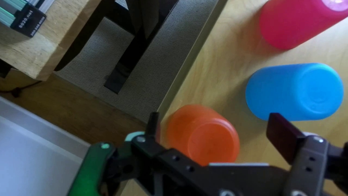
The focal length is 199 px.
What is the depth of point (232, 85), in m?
0.27
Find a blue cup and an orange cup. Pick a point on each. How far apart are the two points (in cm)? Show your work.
Blue cup: at (293, 91), depth ≈ 19.3 cm
Orange cup: at (213, 142), depth ≈ 18.1 cm
Difference across the image ≈ 9.2 cm
Depth difference = 19.3 − 18.1 = 1.2 cm
Total distance = √(difference across the image² + depth difference²) = √(9.2² + 1.2²) = 9.3 cm
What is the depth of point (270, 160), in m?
0.28
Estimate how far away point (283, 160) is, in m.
0.28
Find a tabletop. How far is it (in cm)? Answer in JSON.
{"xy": [217, 78], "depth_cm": 27.0}
